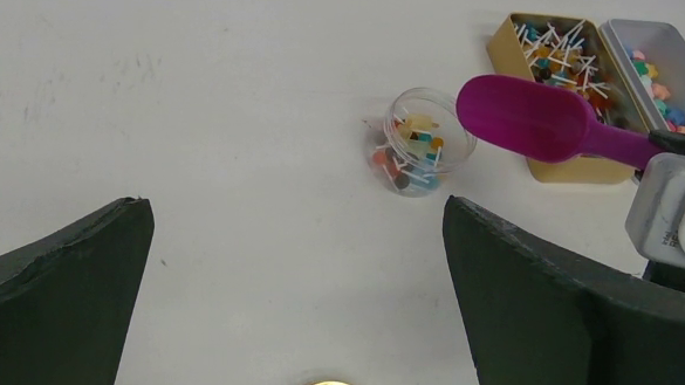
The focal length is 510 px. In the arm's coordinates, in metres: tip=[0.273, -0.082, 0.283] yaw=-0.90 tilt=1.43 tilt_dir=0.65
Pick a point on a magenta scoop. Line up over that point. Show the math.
Magenta scoop: at (528, 117)
Spot straight below the gripper: (223, 359)
Error right in the image ≈ 0.214 m
Error up in the image ≈ 0.167 m
Image right, in the arm's axes = (cos(yaw), sin(yaw)) = (cos(-0.90), sin(-0.90)) = (0.622, -0.783)
Image up, in the arm's axes = (-sin(yaw), cos(yaw)) = (0.783, 0.622)
Move = error right * image right + error up * image up = 0.214 * (0.622, -0.783) + 0.167 * (0.783, 0.622) = (0.264, -0.064) m
Goal = tip + move = (0.273, -0.082) + (0.264, -0.064) = (0.537, -0.146) m
Distance to move = sqrt(0.264^2 + (-0.064)^2) = 0.272 m
Lined up already (within 0.02 m)? 0.272 >= 0.02, so no
